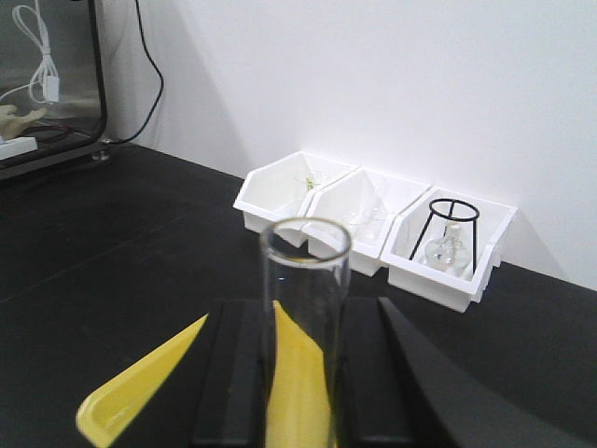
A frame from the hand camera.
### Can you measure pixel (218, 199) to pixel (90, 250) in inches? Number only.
12.3

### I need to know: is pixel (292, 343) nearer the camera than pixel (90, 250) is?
yes

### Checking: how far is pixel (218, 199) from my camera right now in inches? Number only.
42.1

